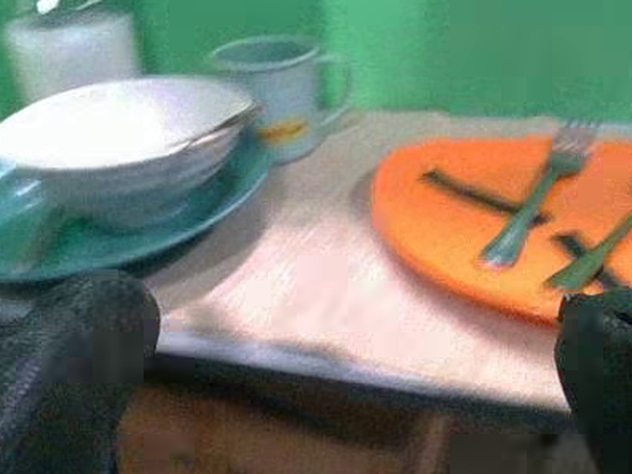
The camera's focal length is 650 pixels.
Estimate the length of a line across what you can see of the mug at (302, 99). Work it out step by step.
Real size ≈ 9.3 cm
Edges: (261, 37), (326, 134)
Size in the image = √((326 - 261)² + (134 - 37)²) = 117 px
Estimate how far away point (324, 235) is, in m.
0.402
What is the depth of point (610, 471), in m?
0.084
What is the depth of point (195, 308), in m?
0.345
